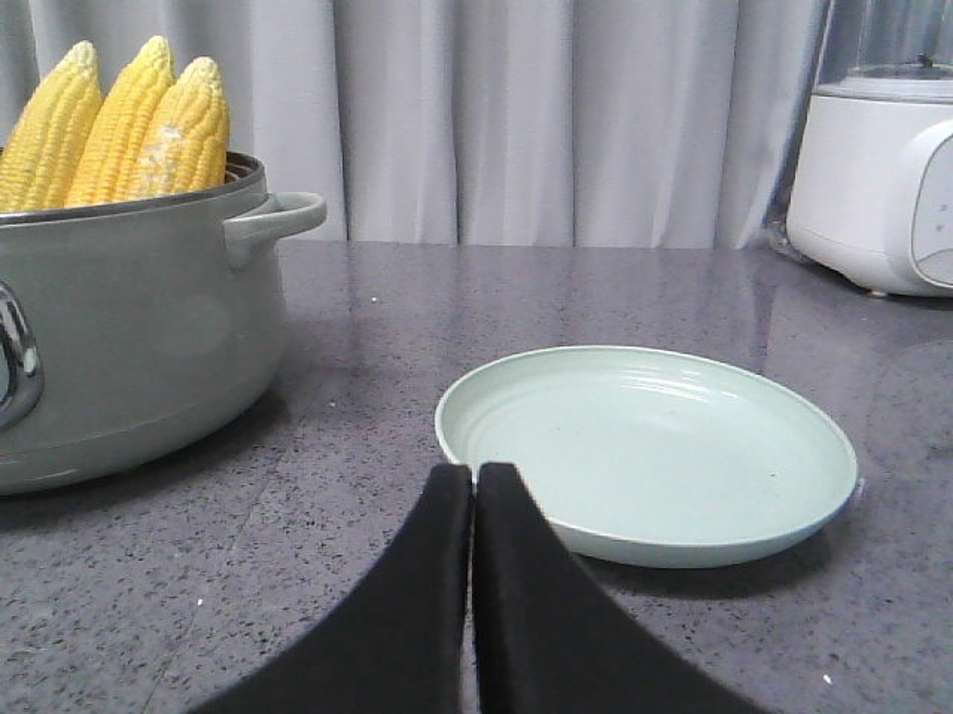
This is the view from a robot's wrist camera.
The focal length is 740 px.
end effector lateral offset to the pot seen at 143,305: left: 14 cm
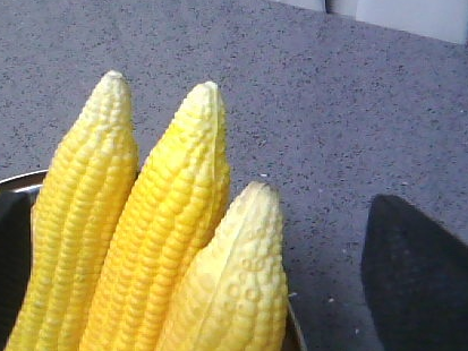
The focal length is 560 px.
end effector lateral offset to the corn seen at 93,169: left: 5 cm
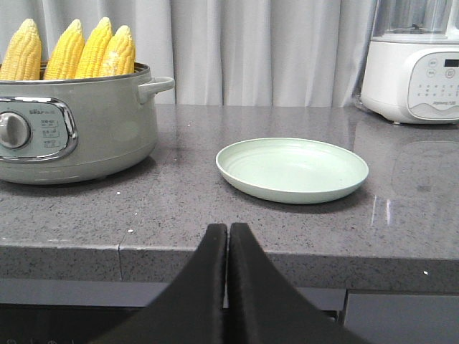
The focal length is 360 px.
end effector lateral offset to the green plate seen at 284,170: right: 8 cm
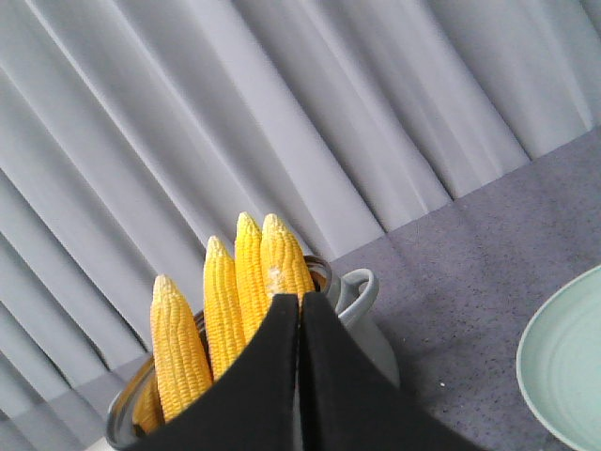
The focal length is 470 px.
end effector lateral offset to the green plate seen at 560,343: right: 20 cm
